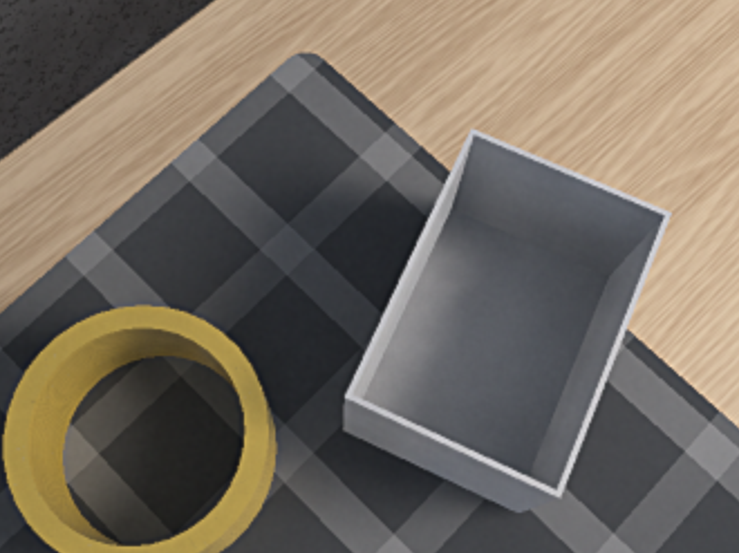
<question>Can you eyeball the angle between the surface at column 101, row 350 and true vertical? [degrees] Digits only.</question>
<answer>0</answer>
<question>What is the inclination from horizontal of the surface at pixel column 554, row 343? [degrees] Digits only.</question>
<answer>0</answer>
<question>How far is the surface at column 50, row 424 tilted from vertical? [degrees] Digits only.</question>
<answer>0</answer>
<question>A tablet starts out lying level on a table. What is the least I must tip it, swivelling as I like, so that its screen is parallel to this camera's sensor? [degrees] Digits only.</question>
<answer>17</answer>
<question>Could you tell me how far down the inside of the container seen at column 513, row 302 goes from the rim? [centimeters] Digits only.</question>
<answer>7</answer>
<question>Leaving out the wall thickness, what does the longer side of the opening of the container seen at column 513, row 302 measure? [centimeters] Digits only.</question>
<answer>10</answer>
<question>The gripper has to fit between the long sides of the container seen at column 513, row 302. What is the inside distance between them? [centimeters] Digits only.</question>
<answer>7</answer>
